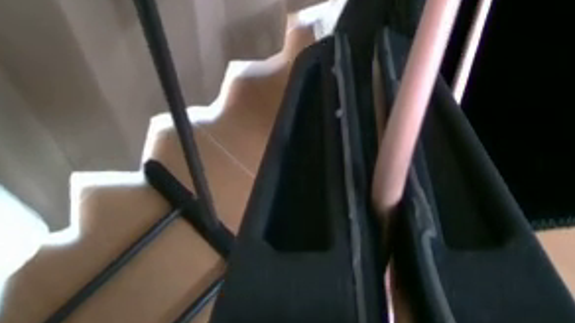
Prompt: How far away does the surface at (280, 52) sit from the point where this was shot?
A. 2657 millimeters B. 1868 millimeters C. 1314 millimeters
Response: C

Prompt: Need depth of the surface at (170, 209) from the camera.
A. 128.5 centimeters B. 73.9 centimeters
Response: A

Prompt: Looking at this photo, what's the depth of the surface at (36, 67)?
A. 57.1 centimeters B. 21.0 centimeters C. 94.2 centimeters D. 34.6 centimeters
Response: C

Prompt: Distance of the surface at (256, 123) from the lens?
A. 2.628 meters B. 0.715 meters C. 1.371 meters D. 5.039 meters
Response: C

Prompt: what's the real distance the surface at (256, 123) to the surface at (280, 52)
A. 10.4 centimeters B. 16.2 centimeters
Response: B

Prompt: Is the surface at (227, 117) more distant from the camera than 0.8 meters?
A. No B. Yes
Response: B

